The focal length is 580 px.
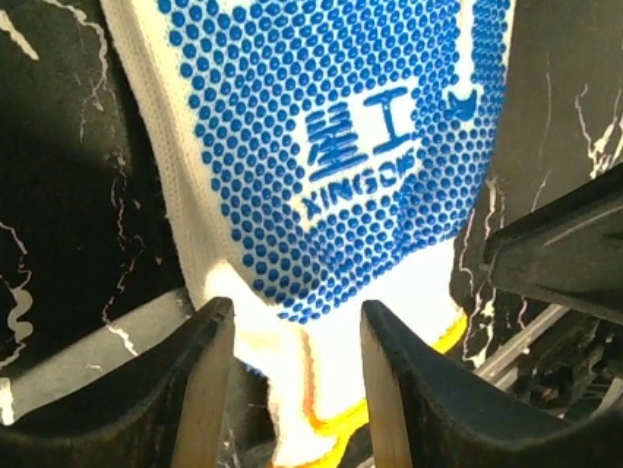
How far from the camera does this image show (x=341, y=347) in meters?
0.176

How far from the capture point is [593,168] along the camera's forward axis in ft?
0.996

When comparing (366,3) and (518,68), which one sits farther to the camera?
(518,68)

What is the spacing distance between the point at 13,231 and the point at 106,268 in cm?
2.4

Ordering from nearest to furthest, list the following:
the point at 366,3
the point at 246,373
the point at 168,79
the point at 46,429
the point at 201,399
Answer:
the point at 46,429
the point at 201,399
the point at 168,79
the point at 366,3
the point at 246,373

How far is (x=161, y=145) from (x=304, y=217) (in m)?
0.044

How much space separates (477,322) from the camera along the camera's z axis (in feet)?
0.906

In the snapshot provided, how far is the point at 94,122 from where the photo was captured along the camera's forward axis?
5.06 inches

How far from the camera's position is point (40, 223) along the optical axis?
128mm

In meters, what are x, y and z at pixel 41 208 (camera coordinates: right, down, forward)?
(-0.061, -0.006, 0.127)

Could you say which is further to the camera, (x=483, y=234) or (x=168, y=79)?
(x=483, y=234)

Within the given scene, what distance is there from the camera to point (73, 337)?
14.2 centimetres

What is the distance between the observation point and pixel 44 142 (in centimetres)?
12.3

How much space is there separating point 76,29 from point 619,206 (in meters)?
0.157

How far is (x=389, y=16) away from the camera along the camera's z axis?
0.152 meters

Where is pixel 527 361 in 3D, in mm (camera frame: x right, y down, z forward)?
(122, 72, 324)

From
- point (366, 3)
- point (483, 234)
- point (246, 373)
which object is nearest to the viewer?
point (366, 3)

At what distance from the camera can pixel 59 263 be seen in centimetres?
13.4

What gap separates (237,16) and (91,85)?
0.036 m

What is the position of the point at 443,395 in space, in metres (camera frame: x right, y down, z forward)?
(0.019, 0.024, 0.084)

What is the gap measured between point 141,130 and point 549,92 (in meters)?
0.187

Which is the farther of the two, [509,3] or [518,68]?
[518,68]

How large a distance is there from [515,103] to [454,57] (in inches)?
2.72
